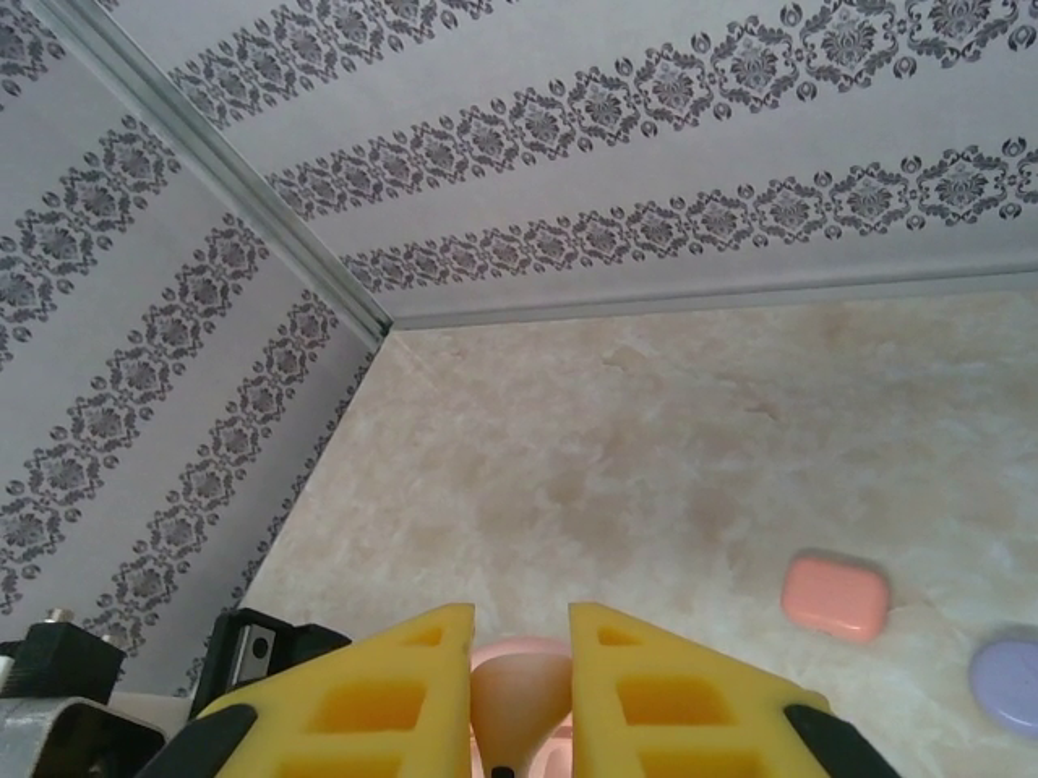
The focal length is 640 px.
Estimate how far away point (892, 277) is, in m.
0.532
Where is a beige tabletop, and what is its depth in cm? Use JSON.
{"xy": [681, 456], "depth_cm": 53.1}
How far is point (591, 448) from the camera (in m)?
0.583
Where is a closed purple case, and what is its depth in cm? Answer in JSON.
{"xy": [1009, 683], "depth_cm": 33.1}
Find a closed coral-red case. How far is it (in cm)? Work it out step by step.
Position in the image: (836, 595)
Endpoints: (827, 632), (844, 564)
Span in the image = √((844 − 827)² + (632 − 564)²) = 70 px
Physical span ≈ 4.3 cm
Depth = focal length × physical span / span in the image = 640 × 4.3 / 70 = 39.3 cm
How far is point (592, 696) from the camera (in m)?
0.066
